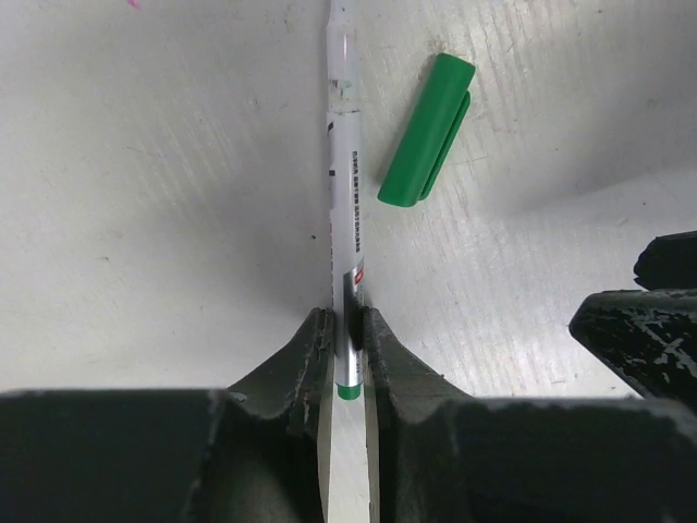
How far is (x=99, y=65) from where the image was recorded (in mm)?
118

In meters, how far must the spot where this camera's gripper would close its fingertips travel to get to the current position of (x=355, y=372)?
0.02

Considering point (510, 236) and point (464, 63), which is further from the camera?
point (510, 236)

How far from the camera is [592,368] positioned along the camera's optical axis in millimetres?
159

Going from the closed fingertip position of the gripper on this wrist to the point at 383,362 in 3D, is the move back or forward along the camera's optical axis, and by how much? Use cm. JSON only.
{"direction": "back", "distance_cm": 5.5}

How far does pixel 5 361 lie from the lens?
0.16 metres

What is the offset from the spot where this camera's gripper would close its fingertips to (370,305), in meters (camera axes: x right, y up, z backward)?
(0.008, 0.004, 0.000)

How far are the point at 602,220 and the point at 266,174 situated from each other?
107 mm

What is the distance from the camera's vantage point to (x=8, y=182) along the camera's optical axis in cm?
13.3

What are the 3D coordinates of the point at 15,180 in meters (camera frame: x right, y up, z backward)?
(-0.105, 0.027, -0.132)

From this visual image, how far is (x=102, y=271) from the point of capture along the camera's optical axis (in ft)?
0.48

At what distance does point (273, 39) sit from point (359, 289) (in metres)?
0.08

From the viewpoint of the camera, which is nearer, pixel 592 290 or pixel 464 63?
pixel 464 63

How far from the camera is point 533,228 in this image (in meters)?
0.14

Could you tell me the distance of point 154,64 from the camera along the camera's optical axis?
0.385ft

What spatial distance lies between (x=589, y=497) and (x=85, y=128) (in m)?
0.15

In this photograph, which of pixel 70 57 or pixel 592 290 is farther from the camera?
pixel 592 290

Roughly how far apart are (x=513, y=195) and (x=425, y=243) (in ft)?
0.10

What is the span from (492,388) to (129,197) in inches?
5.73

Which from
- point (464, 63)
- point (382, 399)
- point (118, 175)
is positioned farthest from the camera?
point (118, 175)

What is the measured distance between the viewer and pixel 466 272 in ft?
0.47

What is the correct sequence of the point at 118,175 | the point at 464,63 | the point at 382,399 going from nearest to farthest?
the point at 382,399 → the point at 464,63 → the point at 118,175

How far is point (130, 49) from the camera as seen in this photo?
116 millimetres

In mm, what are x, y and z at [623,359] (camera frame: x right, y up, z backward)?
(58, -20, -89)

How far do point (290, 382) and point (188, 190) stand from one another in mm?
79

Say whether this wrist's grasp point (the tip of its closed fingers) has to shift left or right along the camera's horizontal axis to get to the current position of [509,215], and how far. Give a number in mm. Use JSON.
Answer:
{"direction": "right", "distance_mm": 50}

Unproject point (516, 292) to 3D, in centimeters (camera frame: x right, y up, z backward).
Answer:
(5.7, -0.9, -14.6)
